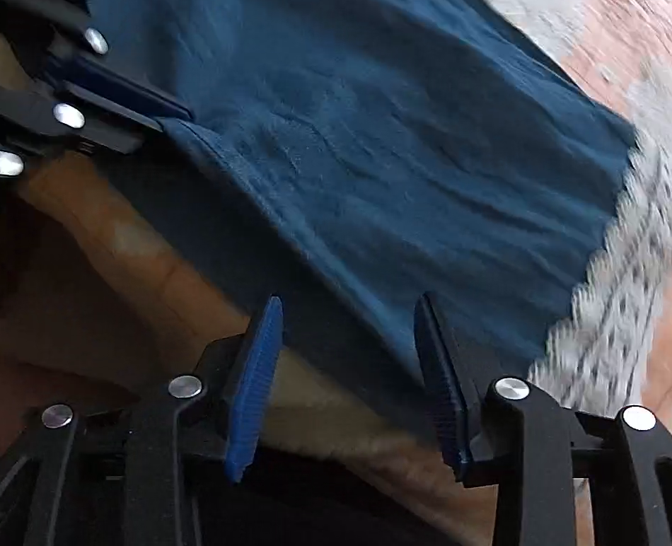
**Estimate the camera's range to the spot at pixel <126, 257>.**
about 6.9 in

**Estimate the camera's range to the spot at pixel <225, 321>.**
about 6.9 in

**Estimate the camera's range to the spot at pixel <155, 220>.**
about 6.7 in

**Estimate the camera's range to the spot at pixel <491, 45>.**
about 8.3 in

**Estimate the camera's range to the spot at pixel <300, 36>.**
about 7.4 in

